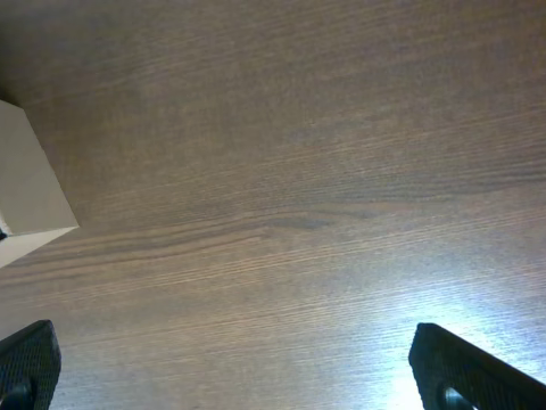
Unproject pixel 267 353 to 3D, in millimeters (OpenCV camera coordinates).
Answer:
(-6, 142, 354)

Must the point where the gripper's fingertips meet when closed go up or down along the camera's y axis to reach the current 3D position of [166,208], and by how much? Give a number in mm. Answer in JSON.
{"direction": "up", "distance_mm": 31}

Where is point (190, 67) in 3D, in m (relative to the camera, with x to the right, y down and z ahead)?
(-0.081, -0.134, 0.354)

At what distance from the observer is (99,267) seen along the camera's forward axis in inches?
13.88

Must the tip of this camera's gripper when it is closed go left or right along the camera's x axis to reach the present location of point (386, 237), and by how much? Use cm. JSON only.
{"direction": "right", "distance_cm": 11.3}

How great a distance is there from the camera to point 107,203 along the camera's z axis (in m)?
0.35

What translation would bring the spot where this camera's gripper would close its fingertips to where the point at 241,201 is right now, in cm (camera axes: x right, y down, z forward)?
(-2.1, -3.8, 25.9)

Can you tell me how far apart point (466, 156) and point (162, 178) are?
0.940 ft

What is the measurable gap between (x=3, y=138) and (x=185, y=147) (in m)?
0.16

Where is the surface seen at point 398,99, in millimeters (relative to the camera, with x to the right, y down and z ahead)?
(116, -98, 355)

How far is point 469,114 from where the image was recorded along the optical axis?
1.166 feet

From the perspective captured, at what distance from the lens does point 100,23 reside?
35.4 centimetres

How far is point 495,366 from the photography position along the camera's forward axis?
7.3 cm

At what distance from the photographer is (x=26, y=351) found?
0.07 metres

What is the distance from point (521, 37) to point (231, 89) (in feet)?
0.88

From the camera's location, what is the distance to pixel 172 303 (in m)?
0.35

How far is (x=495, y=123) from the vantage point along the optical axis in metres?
0.36

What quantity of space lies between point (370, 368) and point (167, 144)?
0.942 feet

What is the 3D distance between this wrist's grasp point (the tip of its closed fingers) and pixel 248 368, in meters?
0.29

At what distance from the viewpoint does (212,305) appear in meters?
0.35

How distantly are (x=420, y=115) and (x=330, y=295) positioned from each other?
18.7cm

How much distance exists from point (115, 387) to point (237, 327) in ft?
0.45
